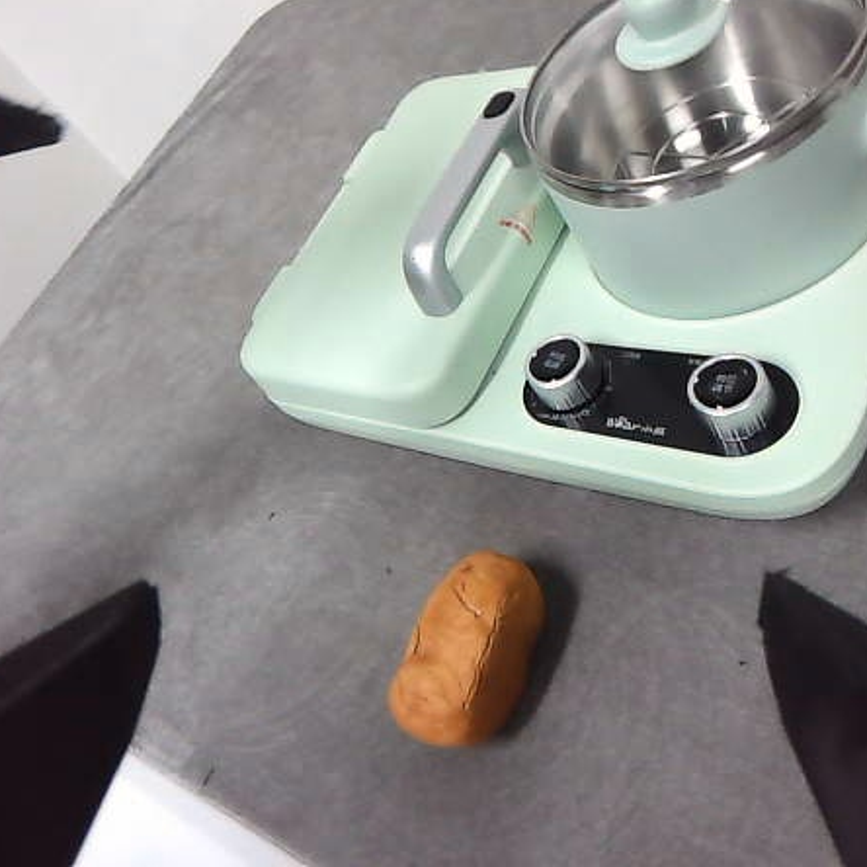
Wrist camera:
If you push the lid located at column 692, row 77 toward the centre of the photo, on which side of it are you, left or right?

Right

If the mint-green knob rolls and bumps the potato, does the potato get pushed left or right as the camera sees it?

Left

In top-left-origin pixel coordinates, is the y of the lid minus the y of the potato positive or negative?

Negative

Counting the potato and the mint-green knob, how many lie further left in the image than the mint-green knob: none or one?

One

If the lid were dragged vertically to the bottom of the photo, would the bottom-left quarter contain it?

No

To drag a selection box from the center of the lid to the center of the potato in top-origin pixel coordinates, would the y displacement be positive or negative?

Positive

